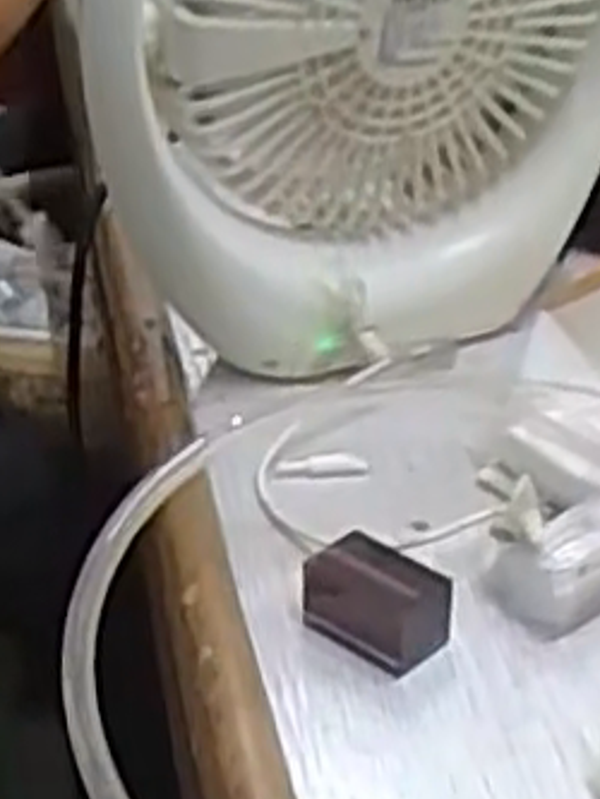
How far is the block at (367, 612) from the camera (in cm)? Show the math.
Endpoints: (304, 560), (448, 642)
Actual size ≈ 4.8 cm
Size in the image = √((448 − 304)² + (642 − 560)²) = 166 px
Focal length ≈ 1490 px
Depth = focal length × actual size ÷ size in the image = 1490 × 4.8 ÷ 166 = 43.1 cm
